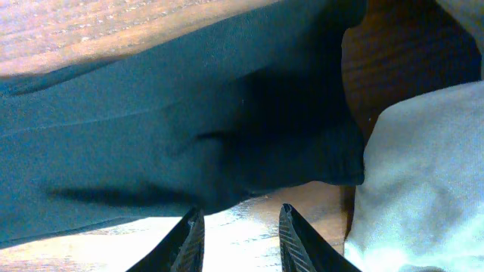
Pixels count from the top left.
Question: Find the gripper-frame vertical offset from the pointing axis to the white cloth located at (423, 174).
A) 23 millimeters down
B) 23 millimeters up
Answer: B

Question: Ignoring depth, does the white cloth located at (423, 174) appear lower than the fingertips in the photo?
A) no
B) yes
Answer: A

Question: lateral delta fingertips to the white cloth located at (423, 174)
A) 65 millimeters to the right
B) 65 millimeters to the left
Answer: A

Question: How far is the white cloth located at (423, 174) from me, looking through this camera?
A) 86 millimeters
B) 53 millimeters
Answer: A

